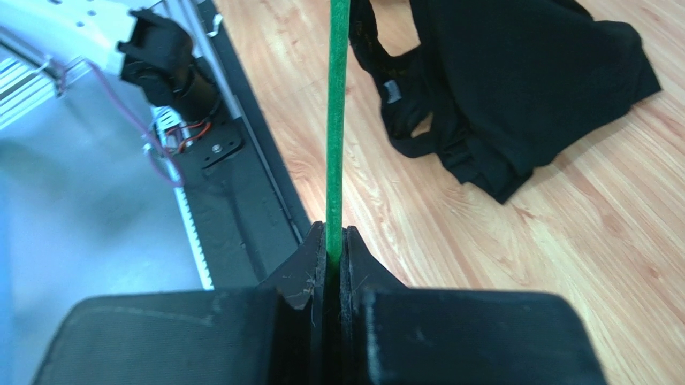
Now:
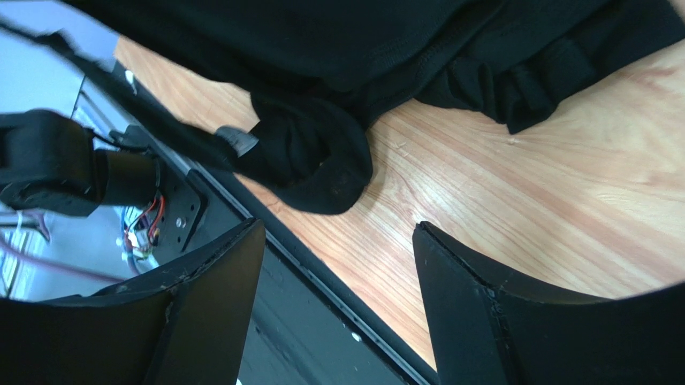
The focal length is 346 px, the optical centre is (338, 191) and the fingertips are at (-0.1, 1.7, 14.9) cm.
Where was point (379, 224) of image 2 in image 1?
[359, 218]
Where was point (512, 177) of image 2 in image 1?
[443, 228]
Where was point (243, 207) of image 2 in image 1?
[266, 163]
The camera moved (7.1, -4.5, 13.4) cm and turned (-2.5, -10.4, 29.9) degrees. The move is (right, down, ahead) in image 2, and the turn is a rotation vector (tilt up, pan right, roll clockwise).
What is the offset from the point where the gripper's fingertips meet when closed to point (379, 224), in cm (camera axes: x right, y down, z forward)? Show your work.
Same point in image 1: (359, 218)
Lens distortion: small
Corrected for the turn = (359, 218) rotated by (2.5, 10.4, -29.9) degrees = (428, 173)
Parallax in y = 173 - 224 = -51 px
Pixels from centre = 173 - 191 = -18 px
Depth = (focal length · move down - pixels from centre · move ahead) / parallax = (346 · (-4.5) - (-18) · 13.4) / (-51) = (-1557 - (-241.2)) / (-51) = -1315.8 / (-51) = 25.8 cm
Right of the camera = (x - centre x) · depth / focal length = (379 - 338) · 25.8 / 346 = 3.1 cm
Down from the camera = (y - centre y) · depth / focal length = (224 - 191) · 25.8 / 346 = 2.5 cm
Offset = (right, down, depth) - fingertips = (3.1, 2.5, 25.8) - (-0.1, 1.7, 14.9) = (3.2, 0.8, 10.9) cm
Between the fingers? no
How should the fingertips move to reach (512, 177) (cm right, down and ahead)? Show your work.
Same point in image 1: (443, 228)
Lens distortion: small
Corrected for the turn = (443, 228) rotated by (2.5, 10.4, -29.9) degrees = (515, 137)
Parallax in y = 137 - 177 = -40 px
Pixels from centre = 137 - 191 = -54 px
Depth = (focal length · move down - pixels from centre · move ahead) / parallax = (346 · (-4.5) - (-54) · 13.4) / (-40) = (-1557 - (-723.6)) / (-40) = -833.4 / (-40) = 20.8 cm
Right of the camera = (x - centre x) · depth / focal length = (512 - 338) · 20.8 / 346 = 10.5 cm
Down from the camera = (y - centre y) · depth / focal length = (177 - 191) · 20.8 / 346 = -0.8 cm
Offset = (right, down, depth) - fingertips = (10.5, -0.8, 20.8) - (-0.1, 1.7, 14.9) = (10.6, -2.5, 5.9) cm
Between the fingers? no
